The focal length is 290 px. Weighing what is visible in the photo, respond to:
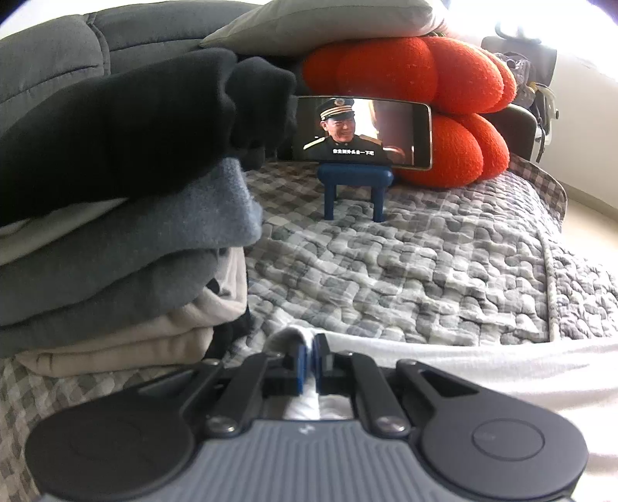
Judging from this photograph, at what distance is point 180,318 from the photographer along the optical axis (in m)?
0.148

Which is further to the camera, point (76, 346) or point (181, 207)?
point (76, 346)

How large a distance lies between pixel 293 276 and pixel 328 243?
0.049 metres

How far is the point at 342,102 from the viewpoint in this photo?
25.8cm

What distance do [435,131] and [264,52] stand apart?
0.315 m

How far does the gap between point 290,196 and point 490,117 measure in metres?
0.472

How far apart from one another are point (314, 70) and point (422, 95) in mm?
167

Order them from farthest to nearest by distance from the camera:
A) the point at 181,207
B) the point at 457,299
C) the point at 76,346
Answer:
1. the point at 457,299
2. the point at 76,346
3. the point at 181,207

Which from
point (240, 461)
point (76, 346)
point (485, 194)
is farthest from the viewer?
point (485, 194)

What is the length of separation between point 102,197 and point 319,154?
0.782ft

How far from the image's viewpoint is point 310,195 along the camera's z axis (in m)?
0.337

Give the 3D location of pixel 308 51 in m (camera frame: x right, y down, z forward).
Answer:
(0.004, -0.353, 0.365)

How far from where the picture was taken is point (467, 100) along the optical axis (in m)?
0.289

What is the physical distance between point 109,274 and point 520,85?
1.558 metres

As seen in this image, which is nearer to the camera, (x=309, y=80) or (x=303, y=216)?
(x=303, y=216)

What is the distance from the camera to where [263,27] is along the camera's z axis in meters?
0.311

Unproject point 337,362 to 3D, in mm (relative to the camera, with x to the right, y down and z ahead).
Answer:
(12, 36, 110)

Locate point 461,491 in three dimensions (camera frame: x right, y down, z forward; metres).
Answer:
(0.029, 0.041, 0.036)

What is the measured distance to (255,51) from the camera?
0.377m

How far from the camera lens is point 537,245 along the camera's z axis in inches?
8.77

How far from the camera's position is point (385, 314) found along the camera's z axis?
19.0 centimetres

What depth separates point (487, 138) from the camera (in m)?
0.332

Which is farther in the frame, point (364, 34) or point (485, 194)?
point (485, 194)
